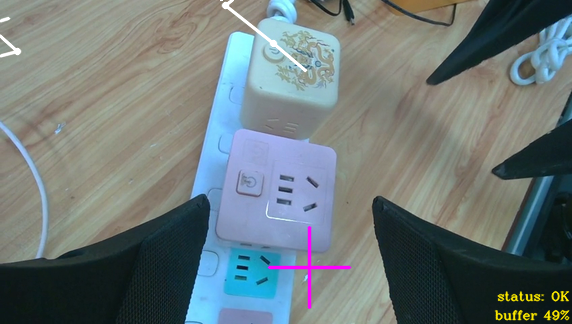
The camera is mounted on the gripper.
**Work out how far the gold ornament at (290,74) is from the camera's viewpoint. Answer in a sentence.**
That's 17.4 cm.

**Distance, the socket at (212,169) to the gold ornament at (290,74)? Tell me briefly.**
Estimated: 8.5 cm.

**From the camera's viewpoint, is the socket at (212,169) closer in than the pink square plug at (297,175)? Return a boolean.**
false

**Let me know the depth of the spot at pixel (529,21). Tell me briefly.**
Close to 11.2 cm.

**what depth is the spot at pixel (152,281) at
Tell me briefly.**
9.1 cm.

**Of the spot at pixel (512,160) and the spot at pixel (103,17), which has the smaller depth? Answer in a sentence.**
That would be the spot at pixel (512,160).

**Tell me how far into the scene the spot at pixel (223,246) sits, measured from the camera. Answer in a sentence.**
The spot at pixel (223,246) sits about 19.1 cm away.

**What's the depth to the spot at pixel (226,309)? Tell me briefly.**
18.0 cm.

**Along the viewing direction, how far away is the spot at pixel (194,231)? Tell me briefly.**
12.7 cm from the camera.

